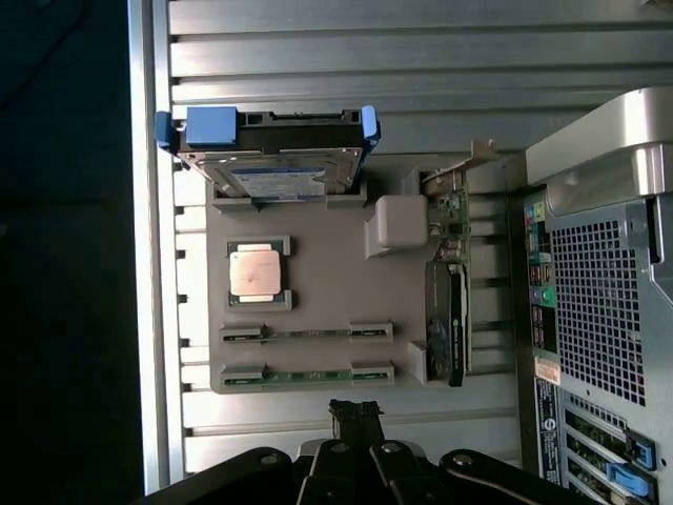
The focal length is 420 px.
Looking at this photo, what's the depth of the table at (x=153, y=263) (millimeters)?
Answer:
I'd say 372 mm.
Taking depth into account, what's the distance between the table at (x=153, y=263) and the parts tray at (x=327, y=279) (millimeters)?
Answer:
It comes to 158 mm.
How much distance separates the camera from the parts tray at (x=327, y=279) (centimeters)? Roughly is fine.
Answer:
Roughly 37 cm from the viewpoint.
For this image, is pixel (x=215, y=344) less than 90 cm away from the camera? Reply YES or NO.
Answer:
YES.
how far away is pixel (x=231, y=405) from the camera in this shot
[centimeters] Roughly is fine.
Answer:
Approximately 37 cm.
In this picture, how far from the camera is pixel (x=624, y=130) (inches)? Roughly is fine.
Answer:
I'd estimate 9 in.
